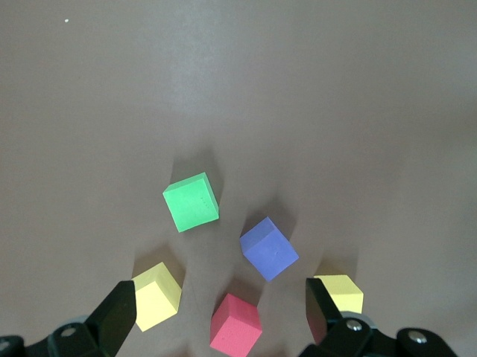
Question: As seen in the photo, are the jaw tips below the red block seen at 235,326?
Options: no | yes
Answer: no

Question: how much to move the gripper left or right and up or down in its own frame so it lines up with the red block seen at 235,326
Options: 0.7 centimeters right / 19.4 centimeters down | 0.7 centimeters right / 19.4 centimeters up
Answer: 0.7 centimeters right / 19.4 centimeters down

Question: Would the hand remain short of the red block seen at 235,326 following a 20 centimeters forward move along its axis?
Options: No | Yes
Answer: Yes

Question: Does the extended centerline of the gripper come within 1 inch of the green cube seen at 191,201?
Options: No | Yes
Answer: No

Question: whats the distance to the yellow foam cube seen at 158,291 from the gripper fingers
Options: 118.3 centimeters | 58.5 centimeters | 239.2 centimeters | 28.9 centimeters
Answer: 28.9 centimeters

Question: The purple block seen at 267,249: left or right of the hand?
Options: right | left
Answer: right

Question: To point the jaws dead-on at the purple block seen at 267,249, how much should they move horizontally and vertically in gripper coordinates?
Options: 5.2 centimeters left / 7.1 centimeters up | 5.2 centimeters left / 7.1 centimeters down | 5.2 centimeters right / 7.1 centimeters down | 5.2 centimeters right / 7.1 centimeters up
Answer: 5.2 centimeters right / 7.1 centimeters down

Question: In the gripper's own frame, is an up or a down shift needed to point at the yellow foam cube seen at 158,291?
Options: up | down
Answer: down

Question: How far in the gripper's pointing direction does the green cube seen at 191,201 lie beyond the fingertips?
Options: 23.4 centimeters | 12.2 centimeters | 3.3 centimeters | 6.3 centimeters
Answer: 23.4 centimeters

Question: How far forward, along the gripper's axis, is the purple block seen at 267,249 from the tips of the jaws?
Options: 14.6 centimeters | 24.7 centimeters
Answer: 24.7 centimeters

